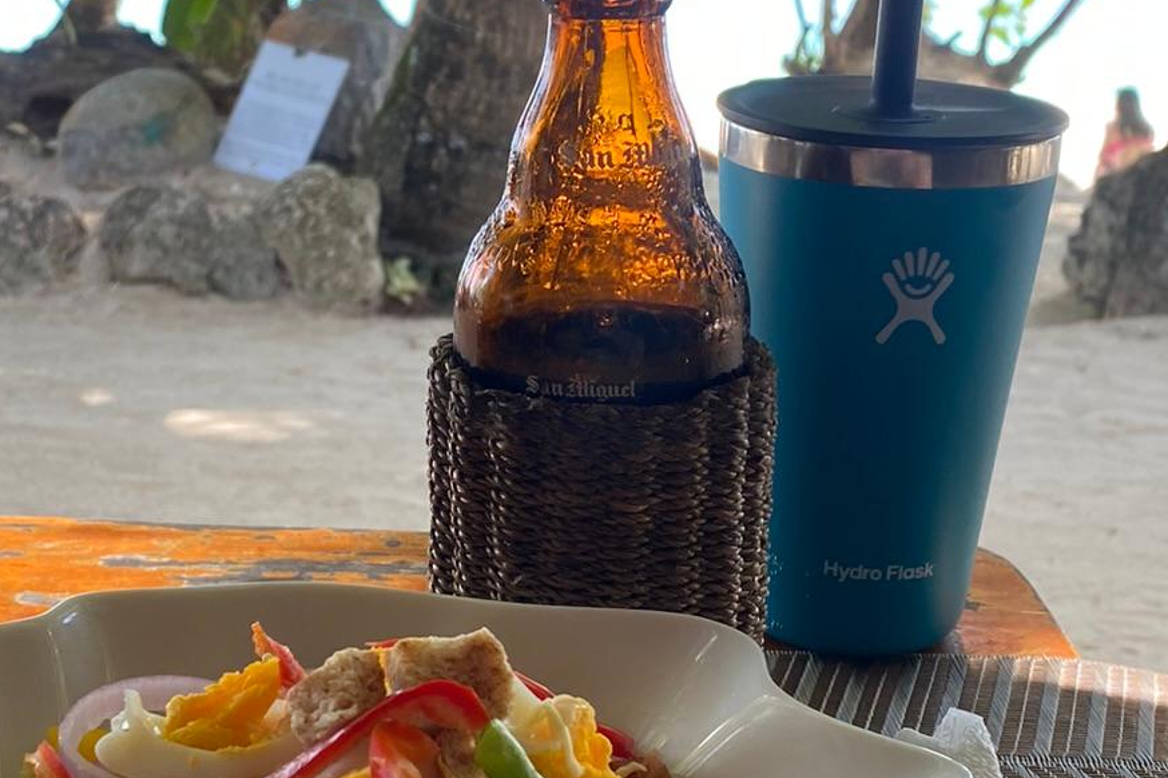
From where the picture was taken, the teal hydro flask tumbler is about 774mm away.
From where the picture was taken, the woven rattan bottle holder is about 718mm away.
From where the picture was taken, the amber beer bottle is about 725mm away.
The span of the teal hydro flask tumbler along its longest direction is 155mm.
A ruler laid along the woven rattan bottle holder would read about 86mm.
